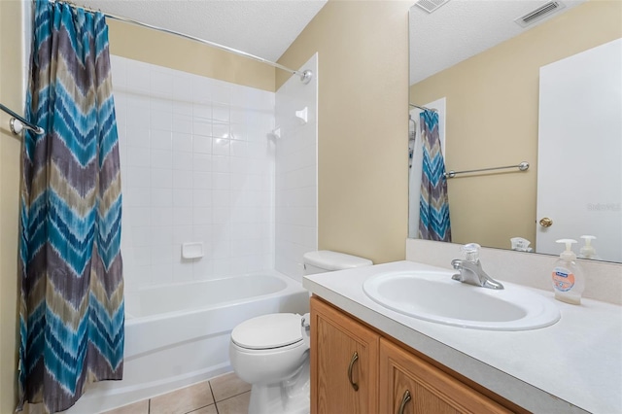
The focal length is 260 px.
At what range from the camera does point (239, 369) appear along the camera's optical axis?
1.17m

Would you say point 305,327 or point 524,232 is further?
point 305,327

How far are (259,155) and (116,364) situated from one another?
1.81 m

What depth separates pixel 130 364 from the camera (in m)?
1.45

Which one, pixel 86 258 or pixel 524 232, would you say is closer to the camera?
pixel 524 232

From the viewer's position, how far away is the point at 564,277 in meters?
0.65

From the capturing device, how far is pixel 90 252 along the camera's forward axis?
4.25 ft

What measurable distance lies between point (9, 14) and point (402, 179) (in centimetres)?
186

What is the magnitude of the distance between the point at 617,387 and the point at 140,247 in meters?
2.41

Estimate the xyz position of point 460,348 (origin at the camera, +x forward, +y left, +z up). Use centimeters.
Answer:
(45, -26, -25)

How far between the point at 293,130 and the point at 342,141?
0.70 m

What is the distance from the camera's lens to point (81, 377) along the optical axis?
1274 millimetres

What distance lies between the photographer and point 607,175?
67 cm

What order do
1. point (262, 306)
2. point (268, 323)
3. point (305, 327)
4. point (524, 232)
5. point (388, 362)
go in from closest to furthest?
point (388, 362) < point (524, 232) < point (305, 327) < point (268, 323) < point (262, 306)

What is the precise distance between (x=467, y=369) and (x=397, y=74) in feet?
4.02

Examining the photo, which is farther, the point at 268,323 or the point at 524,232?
the point at 268,323

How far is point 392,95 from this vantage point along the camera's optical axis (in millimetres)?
1266

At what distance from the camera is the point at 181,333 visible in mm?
1519

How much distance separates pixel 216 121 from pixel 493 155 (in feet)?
6.87

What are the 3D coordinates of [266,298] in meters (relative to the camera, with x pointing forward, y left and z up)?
(1.74, 0.30, -0.62)

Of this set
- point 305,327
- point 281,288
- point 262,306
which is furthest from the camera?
point 281,288

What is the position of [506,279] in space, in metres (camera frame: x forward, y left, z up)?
(0.83, -0.63, -0.23)

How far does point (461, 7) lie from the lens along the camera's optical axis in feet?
3.35
